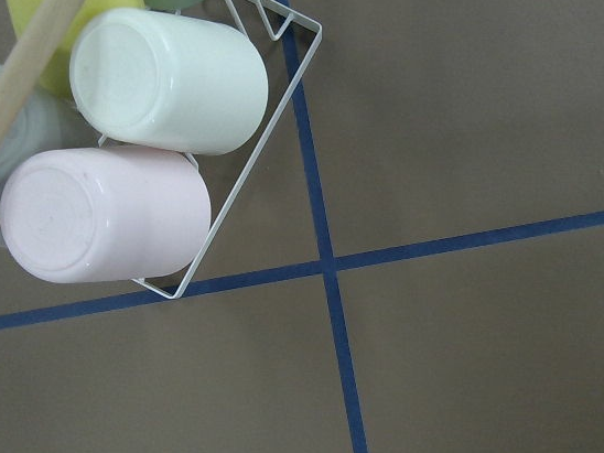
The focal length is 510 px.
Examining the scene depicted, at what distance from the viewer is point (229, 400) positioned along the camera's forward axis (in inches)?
14.36

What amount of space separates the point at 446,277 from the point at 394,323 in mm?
51

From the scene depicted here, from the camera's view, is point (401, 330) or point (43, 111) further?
point (401, 330)

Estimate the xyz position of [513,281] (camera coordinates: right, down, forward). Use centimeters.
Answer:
(15.2, 4.0, 36.7)

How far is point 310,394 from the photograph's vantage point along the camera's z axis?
0.363 metres

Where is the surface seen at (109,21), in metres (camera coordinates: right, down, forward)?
(-0.084, -0.090, 0.227)

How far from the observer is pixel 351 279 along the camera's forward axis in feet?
1.221

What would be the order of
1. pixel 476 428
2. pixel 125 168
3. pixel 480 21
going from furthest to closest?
pixel 480 21
pixel 476 428
pixel 125 168

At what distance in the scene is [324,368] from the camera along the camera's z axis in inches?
14.37

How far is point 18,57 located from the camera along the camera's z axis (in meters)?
0.216

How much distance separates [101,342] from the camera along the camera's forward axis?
0.373m

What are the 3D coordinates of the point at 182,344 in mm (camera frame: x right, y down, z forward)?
(-87, 86, 371)

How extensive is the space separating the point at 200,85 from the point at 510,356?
0.915ft

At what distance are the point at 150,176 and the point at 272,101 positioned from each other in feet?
0.546

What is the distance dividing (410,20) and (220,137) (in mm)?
205

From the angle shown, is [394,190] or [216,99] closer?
[216,99]

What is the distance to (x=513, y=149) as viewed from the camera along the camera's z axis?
0.379 m

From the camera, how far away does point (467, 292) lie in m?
0.368

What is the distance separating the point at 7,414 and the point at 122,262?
22.5cm

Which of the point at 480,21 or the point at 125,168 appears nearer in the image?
the point at 125,168

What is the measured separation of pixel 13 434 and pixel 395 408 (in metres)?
0.276

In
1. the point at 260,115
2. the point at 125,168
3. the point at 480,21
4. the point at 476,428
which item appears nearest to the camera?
the point at 125,168

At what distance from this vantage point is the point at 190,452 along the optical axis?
361mm
